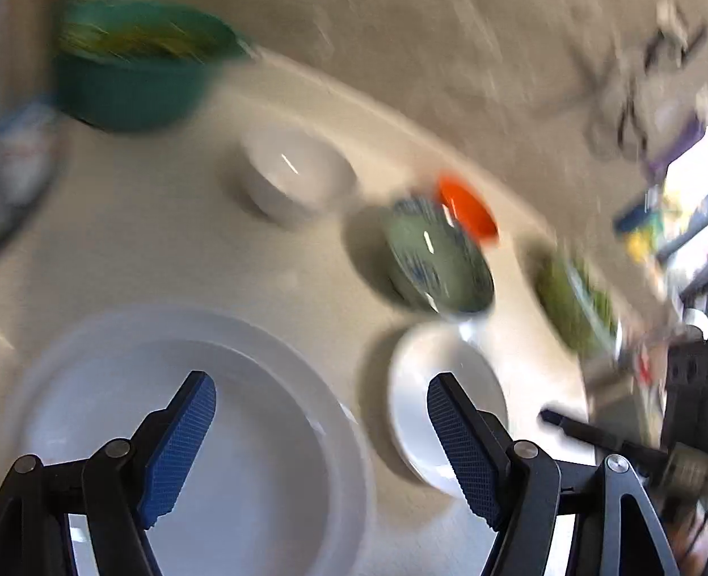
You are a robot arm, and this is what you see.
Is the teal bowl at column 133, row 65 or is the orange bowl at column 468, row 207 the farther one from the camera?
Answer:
orange bowl
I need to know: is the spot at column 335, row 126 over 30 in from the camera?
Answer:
no
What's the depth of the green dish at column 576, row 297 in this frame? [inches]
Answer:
18.8
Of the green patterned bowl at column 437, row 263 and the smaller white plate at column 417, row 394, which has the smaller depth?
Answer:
smaller white plate
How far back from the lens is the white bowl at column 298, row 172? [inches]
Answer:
14.1
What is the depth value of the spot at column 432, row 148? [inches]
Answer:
18.7
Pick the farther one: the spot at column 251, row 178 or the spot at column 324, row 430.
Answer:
spot at column 251, row 178
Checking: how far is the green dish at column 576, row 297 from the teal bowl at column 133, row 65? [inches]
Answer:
24.7
